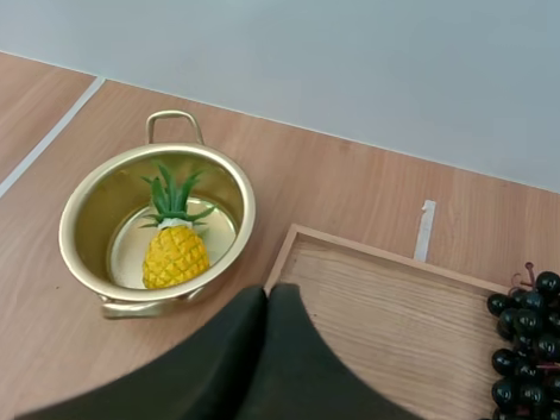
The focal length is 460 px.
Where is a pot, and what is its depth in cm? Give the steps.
Location: (102, 242)
Edge pixels: (89, 288), (226, 156)
Size in pixels = √((226 − 89)² + (288 − 156)²) = 190 px
Physical size ≈ 16.1 cm
Distance = focal length × physical size ÷ size in pixels = 460 × 16.1 ÷ 190 = 39.0 cm
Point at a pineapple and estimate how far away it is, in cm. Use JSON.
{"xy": [177, 254], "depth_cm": 39.0}
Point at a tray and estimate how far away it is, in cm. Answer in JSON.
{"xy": [409, 325], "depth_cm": 41.0}
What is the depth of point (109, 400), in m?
0.056
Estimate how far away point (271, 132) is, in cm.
56.0
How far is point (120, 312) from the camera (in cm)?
32.4
